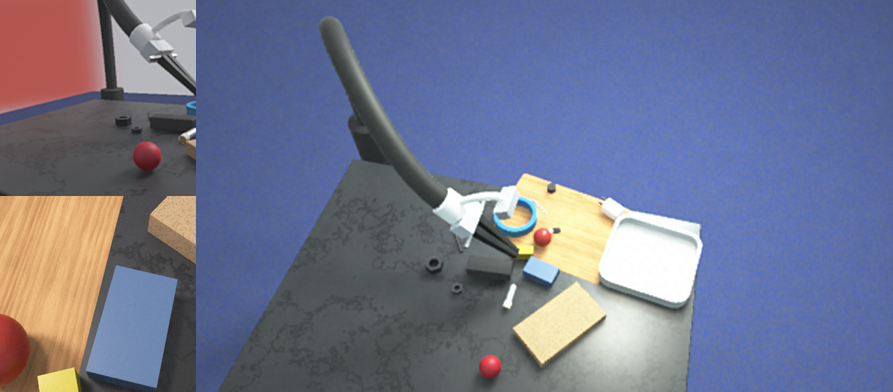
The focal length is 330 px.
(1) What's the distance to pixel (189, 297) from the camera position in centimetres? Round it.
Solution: About 21 centimetres.
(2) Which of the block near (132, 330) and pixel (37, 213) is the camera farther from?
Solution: Pixel (37, 213).
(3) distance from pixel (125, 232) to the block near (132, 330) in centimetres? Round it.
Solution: About 8 centimetres.
